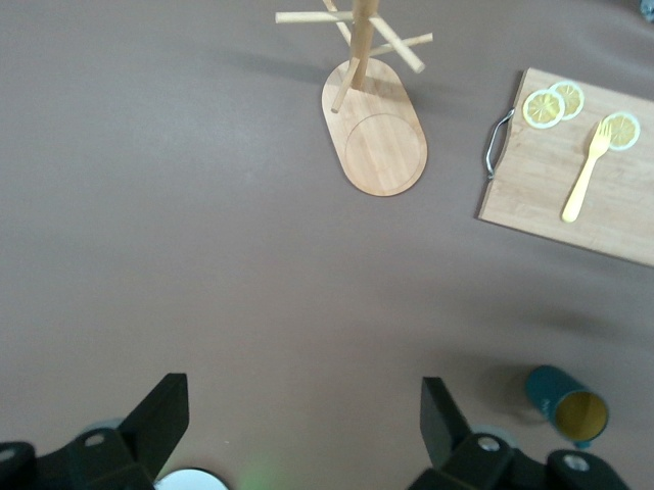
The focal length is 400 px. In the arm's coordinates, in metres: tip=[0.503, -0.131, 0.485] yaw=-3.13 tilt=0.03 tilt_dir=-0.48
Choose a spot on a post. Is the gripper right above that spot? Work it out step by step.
Post: at (358, 51)
Going straight down, the gripper lands at: (332, 264)
Error right in the image ≈ 0.040 m
Error up in the image ≈ 0.270 m
Image right, in the arm's axes = (cos(yaw), sin(yaw)) = (cos(-3.13), sin(-3.13)) = (-1.000, -0.012)
Image up, in the arm's axes = (-sin(yaw), cos(yaw)) = (0.012, -1.000)
Move = error right × image right + error up × image up = 0.040 × (-1.000, -0.012) + 0.270 × (0.012, -1.000) = (-0.037, -0.270) m
New position = tip + move = (0.503, -0.131) + (-0.037, -0.270) = (0.466, -0.401) m
Distance to move = √((-0.037)² + (-0.270)²) = 0.273 m
Lined up (within 0.02 m)? 0.273 ≥ 0.02, so no
